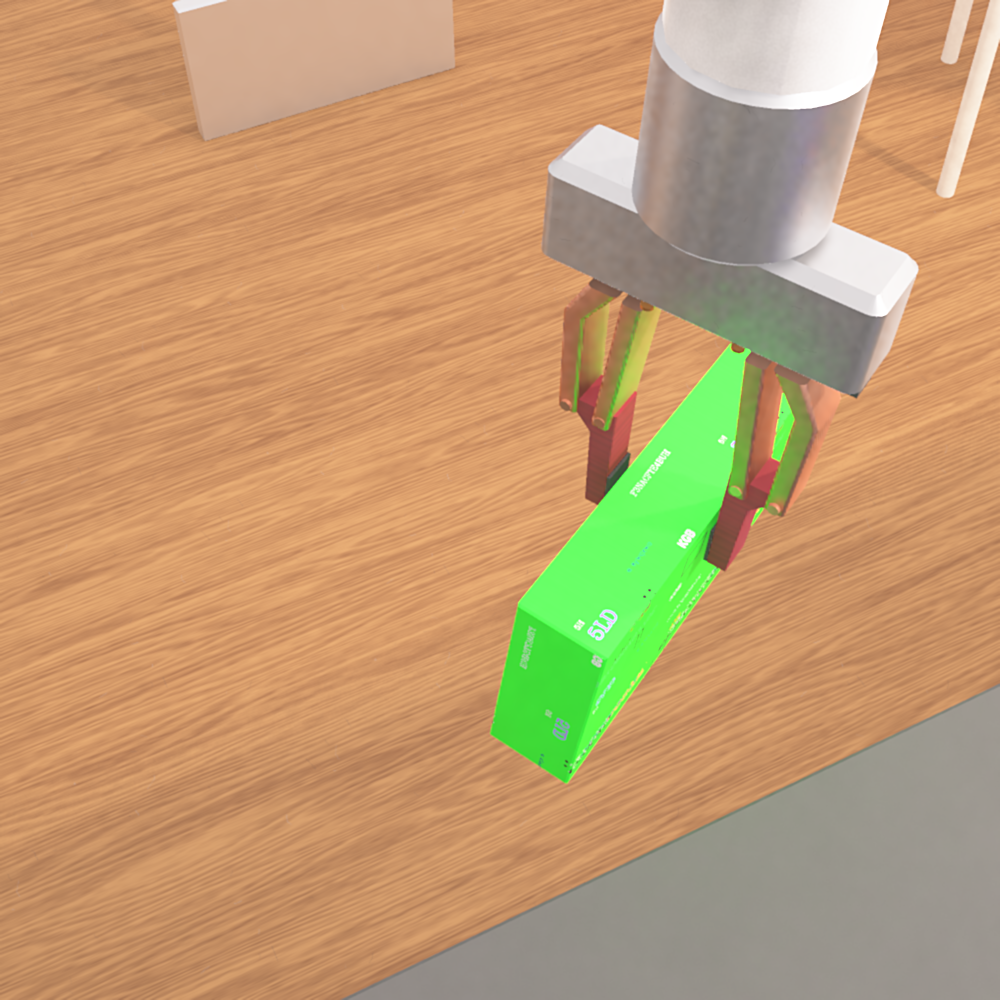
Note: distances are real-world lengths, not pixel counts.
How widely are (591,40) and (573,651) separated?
2.291 meters

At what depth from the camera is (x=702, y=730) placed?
5.556 ft

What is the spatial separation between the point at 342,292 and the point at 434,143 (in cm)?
39.0

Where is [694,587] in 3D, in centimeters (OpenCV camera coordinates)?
(8.0, 3.6, 59.0)

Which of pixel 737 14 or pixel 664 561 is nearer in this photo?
pixel 737 14

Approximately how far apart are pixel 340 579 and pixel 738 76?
4.924 feet

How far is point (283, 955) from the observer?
5.004ft

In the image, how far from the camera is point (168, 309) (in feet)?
7.094

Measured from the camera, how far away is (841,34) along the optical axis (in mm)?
369

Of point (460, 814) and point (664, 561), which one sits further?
point (460, 814)

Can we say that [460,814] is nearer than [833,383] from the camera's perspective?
No

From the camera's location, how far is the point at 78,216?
2302mm

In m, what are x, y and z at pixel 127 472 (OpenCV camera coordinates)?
(-0.511, -0.038, 1.957)

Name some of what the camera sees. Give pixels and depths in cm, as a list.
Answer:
- box [622, 582]: 50.8 cm

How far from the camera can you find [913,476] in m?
1.939

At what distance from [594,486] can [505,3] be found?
7.596 ft

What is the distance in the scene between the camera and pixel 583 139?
1.519ft

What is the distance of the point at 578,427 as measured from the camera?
2002mm
